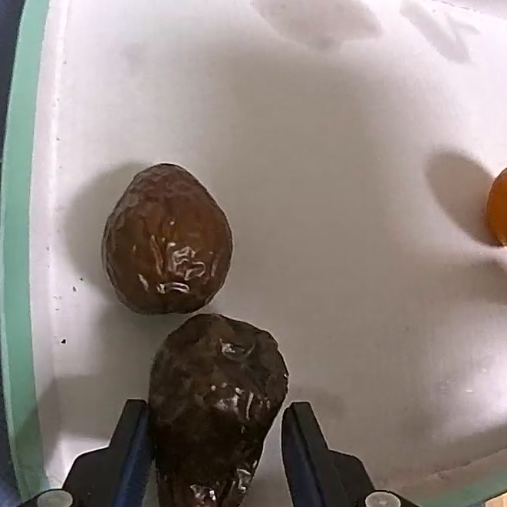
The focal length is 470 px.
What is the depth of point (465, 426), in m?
0.144
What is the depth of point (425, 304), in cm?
15.1
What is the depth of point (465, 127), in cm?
17.3
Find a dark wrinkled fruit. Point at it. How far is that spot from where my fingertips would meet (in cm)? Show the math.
Where the fingertips would meet: at (210, 410), depth ≈ 13.1 cm
Dark wrinkled fruit: at (219, 377), depth ≈ 10.5 cm
Forward = object depth − fingertip depth = 10.5 − 13.1 = -2.6 cm
Right of the fingertips ≈ 0.2 cm
Down from the fingertips ≈ -1.5 cm
Straight-line distance = √(forward² + right² + down²) = √((-2.6)² + 0.2² + (-1.5)²) = 3.0 cm
